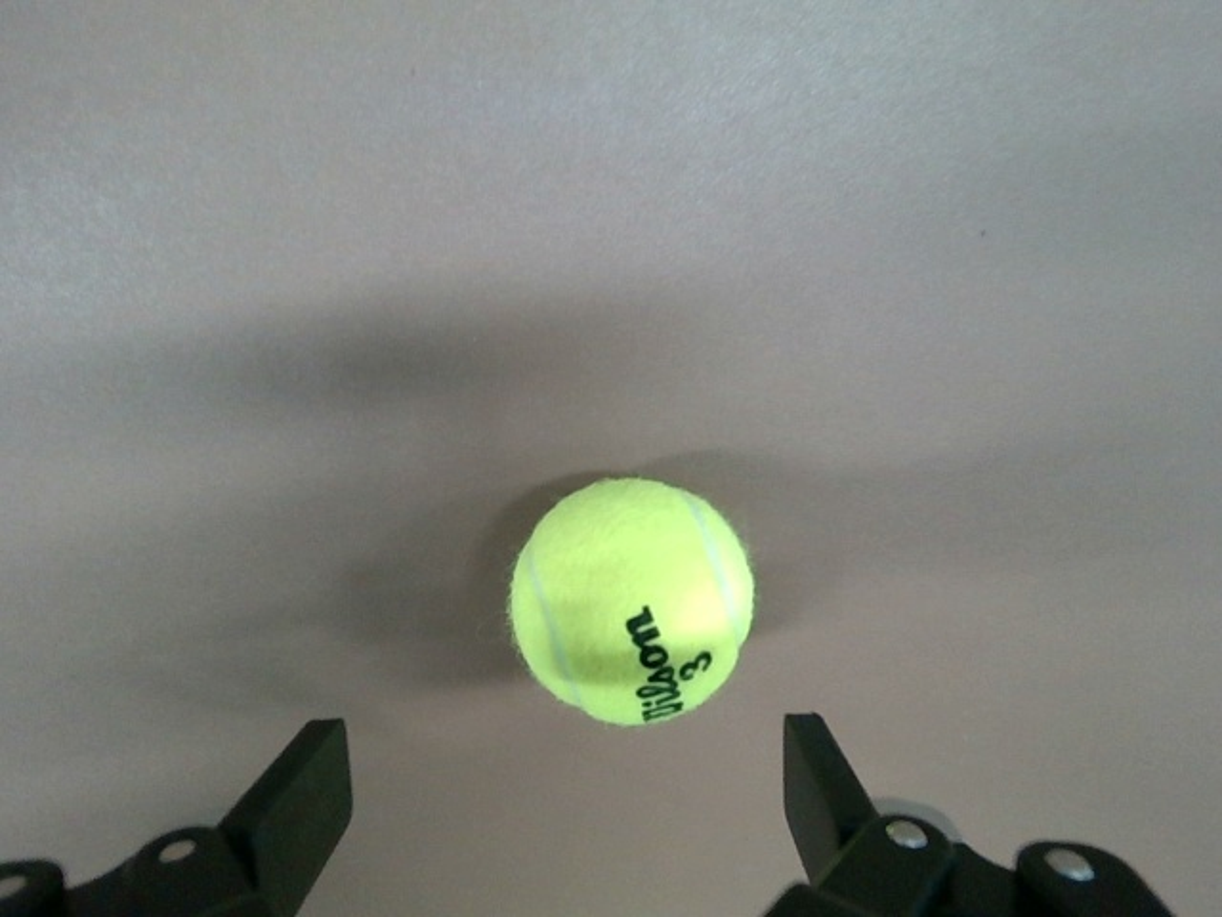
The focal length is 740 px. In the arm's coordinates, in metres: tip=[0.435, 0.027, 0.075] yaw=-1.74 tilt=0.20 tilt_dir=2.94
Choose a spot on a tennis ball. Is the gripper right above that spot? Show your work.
Tennis ball: pixel (634, 587)
Where the gripper would land: (571, 674)
Offset right in the picture ≈ 0.016 m
Offset up in the picture ≈ 0.024 m
Picture right, in the arm's axes = (cos(yaw), sin(yaw)) = (cos(-1.74), sin(-1.74)) = (-0.168, -0.986)
Picture up, in the arm's axes = (-sin(yaw), cos(yaw)) = (0.986, -0.168)
Move = offset right × picture right + offset up × picture up = 0.016 × (-0.168, -0.986) + 0.024 × (0.986, -0.168) = (0.021, -0.020) m
Goal = tip + move = (0.435, 0.027) + (0.021, -0.020) = (0.456, 0.007) m
Distance to move = √(0.021² + (-0.020)²) = 0.029 m
Lined up (within 0.02 m)? 0.029 ≥ 0.02, so no
